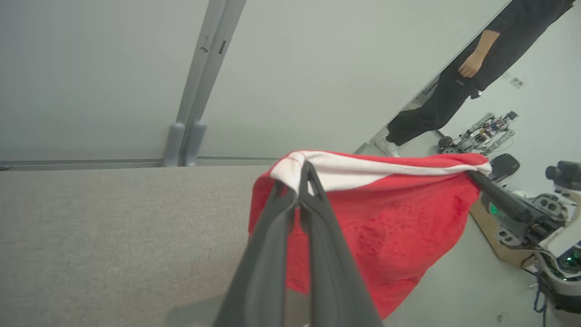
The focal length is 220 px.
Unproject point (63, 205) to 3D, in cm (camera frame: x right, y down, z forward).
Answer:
(-28.4, 6.2, 26.5)

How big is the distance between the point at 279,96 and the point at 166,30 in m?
0.366

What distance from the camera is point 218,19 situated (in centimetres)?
47.4

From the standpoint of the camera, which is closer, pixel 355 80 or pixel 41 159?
pixel 41 159

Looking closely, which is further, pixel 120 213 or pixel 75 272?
pixel 120 213

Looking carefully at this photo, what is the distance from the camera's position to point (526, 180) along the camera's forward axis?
2.744 meters

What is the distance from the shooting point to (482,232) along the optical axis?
1.965 m

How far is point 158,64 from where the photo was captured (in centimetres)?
49.0

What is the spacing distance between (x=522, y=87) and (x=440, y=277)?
310.0 cm

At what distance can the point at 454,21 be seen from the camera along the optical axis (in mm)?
798

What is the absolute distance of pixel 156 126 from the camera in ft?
2.008

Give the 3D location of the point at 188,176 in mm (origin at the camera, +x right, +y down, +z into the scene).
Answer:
(-180, 35, 392)

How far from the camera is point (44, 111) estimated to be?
453 mm

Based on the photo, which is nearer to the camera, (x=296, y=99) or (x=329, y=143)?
(x=296, y=99)

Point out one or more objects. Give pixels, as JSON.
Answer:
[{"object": "white band", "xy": [363, 170]}]

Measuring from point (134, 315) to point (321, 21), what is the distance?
0.692 m

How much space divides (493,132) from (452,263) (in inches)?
101.98

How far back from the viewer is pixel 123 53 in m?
0.442
